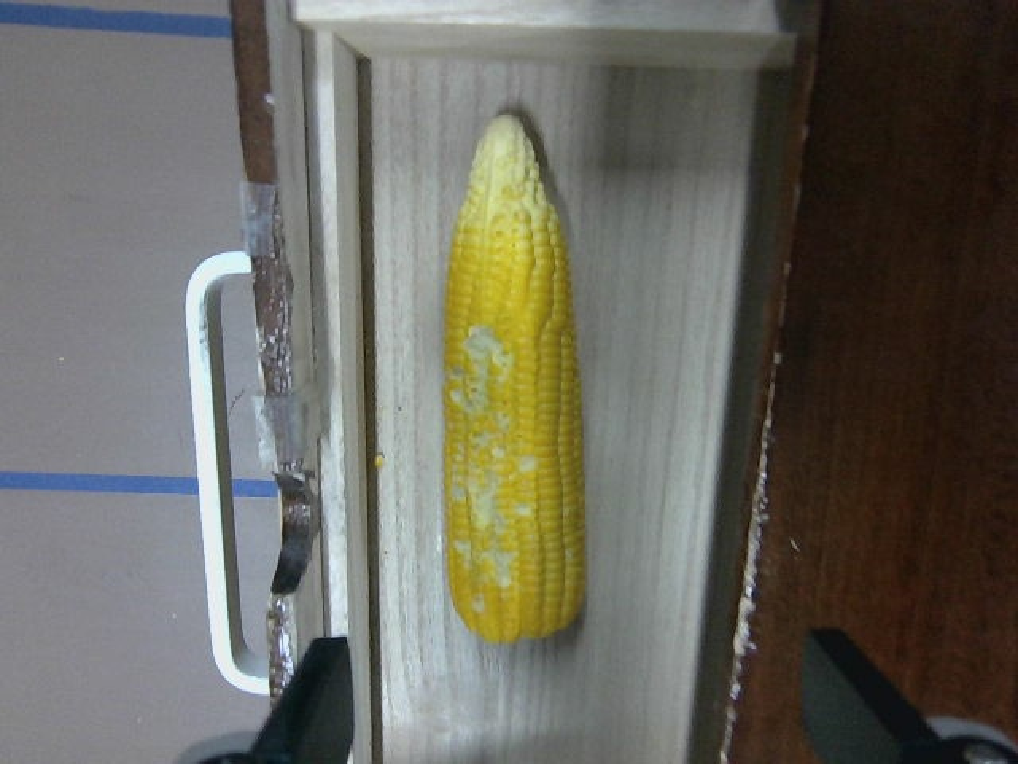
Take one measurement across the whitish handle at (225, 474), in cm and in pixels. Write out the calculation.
True size ≈ 16.3 cm
Edges: (216, 255), (235, 686)
Size in pixels = √((235 - 216)² + (686 - 255)²) = 431 px
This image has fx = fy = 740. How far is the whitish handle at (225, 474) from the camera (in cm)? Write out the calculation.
Distance from the camera = focal length × true size / size in pixels = 740 × 16.3 / 431 = 28.0 cm
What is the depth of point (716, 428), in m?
0.294
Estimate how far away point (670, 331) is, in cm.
28.5
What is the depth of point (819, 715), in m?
0.137
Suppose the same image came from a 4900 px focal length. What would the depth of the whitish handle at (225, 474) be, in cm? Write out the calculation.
Distance from the camera = focal length × true size / size in pixels = 4900 × 16.3 / 431 = 185.3 cm
